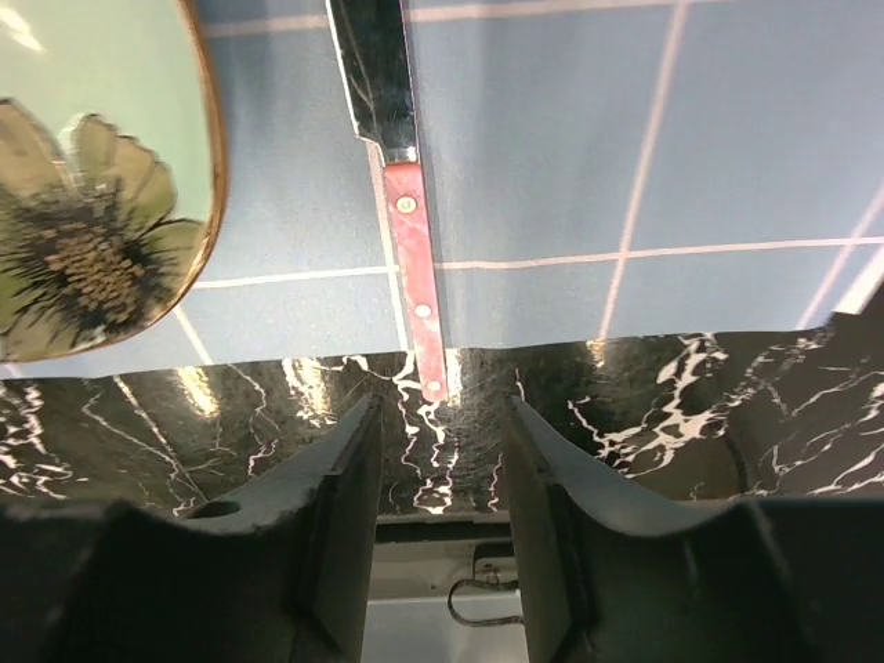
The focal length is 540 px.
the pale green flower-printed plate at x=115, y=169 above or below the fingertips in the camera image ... above
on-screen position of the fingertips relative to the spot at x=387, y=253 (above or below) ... below
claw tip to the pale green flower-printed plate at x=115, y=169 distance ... 11.2 cm
